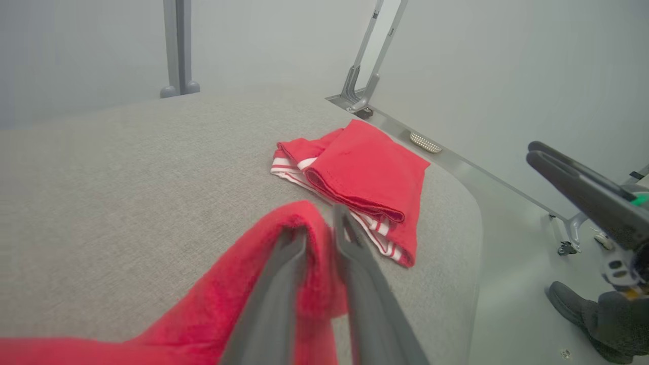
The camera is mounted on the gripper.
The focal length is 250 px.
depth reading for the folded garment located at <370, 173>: 29.4 cm
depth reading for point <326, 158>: 27.7 cm
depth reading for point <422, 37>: 110.8 cm
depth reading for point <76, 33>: 42.7 cm
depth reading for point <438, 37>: 107.3 cm
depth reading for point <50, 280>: 14.3 cm
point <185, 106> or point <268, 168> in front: Point <268, 168>
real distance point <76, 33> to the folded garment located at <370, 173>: 59.4 cm
